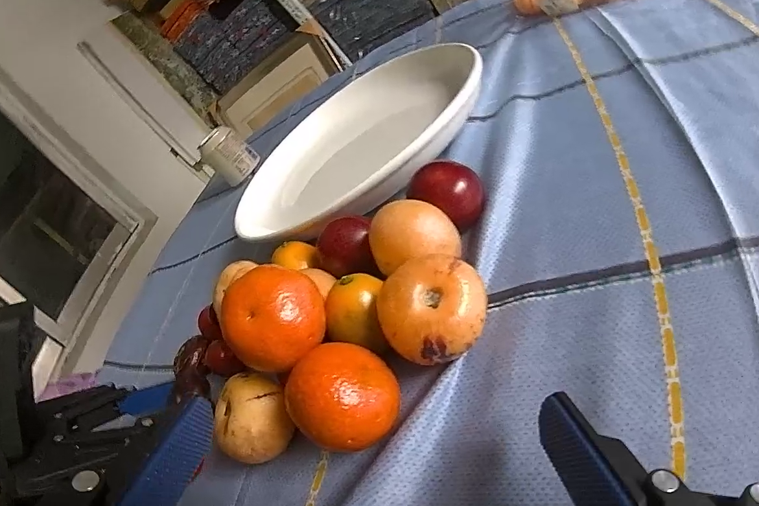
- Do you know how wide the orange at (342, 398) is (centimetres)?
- The orange at (342, 398) measures 4.5 cm across.
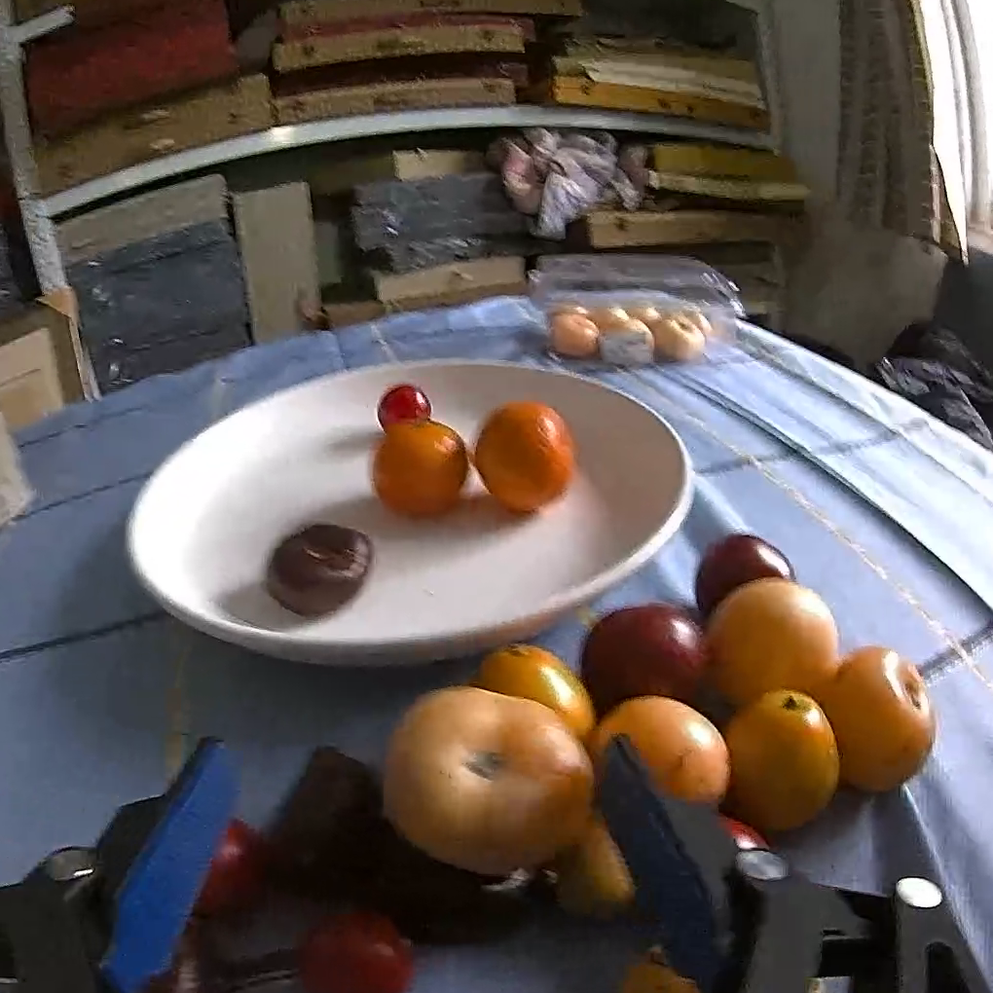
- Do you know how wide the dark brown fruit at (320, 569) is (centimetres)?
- The dark brown fruit at (320, 569) measures 3.8 cm across.
